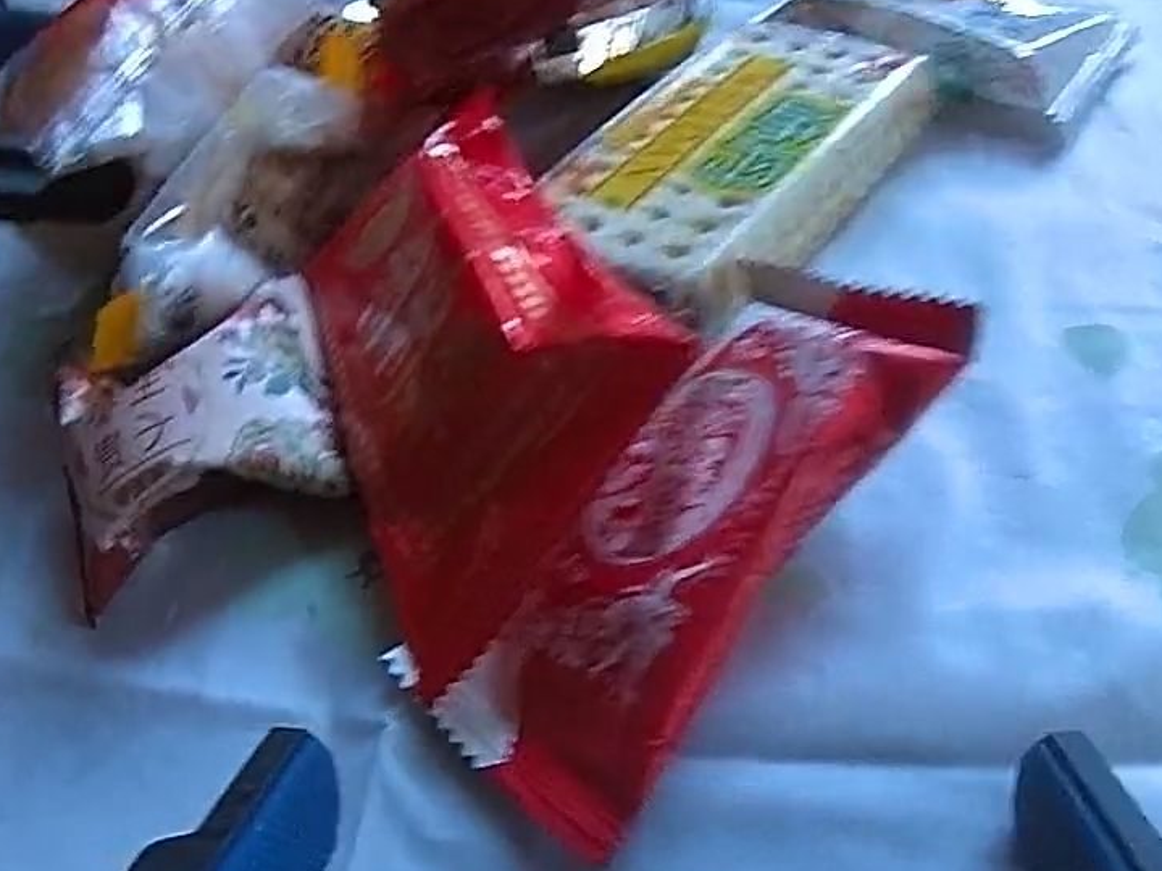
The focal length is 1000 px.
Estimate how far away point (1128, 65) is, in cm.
21.1
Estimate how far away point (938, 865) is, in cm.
11.6
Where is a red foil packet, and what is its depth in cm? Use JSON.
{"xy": [596, 683], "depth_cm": 12.8}
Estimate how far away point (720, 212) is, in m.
0.171
